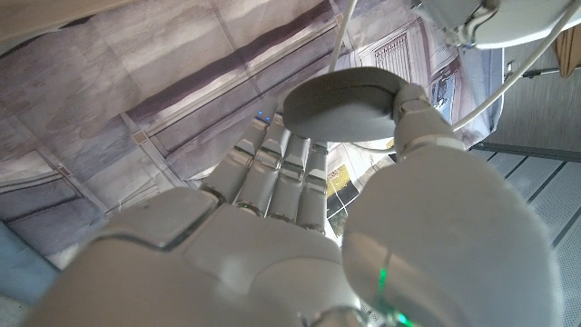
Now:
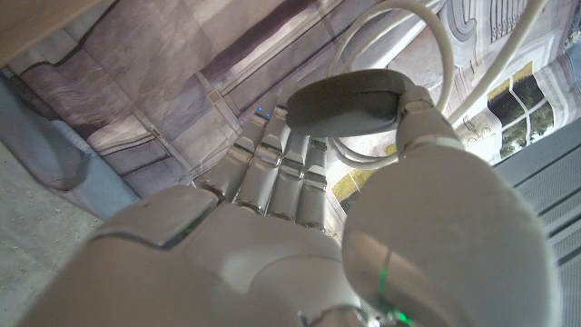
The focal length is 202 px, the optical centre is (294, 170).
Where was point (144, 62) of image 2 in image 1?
[58, 99]
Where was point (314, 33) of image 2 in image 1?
[242, 89]
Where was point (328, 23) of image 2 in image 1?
[254, 82]
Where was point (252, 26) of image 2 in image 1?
[183, 78]
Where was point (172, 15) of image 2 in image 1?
[97, 60]
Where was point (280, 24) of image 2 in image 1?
[210, 79]
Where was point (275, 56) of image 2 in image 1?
[206, 105]
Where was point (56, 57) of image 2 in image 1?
out of view
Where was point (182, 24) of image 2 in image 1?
[107, 68]
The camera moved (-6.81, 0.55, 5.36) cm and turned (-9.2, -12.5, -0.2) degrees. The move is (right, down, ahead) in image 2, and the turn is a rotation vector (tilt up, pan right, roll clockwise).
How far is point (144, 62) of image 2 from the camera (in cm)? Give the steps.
Match in image 1: (58, 99)
Lens distortion: small, but non-square pixels can throw off triangulation
Depth by eye ≈ 44.6 cm
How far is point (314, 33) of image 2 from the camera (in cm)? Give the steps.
Match in image 1: (242, 89)
Lens distortion: small, but non-square pixels can throw off triangulation
Depth by eye ≈ 46.6 cm
